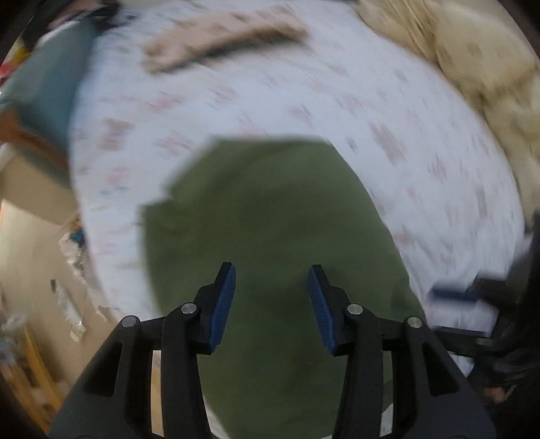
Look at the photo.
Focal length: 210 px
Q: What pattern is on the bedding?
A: It has a scattered floral print on a pale background.
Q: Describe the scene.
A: A folded dark green garment lies on a bed covered with a pale floral sheet. Two black gripper fingers reach in from the bottom of the view. Cream-colored bunched material is at the upper right, and a cluttered floor is visible at the left.
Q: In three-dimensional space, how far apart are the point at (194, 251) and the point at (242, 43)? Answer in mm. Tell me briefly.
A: Straight-line distance, the point at (194, 251) to the point at (242, 43): 377 mm.
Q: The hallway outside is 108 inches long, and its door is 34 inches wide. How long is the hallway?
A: 108 inches
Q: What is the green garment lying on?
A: A pale bed sheet
